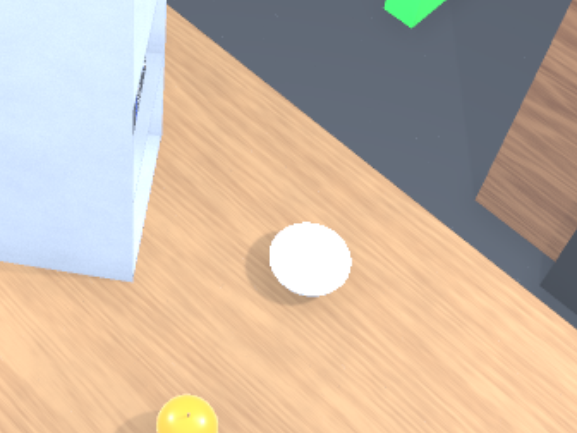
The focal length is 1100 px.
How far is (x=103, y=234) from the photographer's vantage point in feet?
4.34

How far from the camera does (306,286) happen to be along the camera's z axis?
1.45 meters

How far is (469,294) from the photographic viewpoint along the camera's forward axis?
147.3 centimetres

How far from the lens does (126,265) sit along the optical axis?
1.38 metres

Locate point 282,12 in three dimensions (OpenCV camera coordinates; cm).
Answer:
(-1.3, -53.7, 289.9)

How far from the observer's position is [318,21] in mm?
2897

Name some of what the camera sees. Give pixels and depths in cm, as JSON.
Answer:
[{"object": "bowl", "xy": [309, 260], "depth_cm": 146.6}]

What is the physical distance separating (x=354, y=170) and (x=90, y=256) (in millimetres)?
398

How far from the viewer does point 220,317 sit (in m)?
1.41

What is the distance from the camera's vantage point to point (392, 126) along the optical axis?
9.023 ft

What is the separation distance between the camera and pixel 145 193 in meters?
1.49

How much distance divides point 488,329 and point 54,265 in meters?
0.56

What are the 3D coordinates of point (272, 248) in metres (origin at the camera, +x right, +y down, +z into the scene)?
(-0.022, 0.041, 1.435)
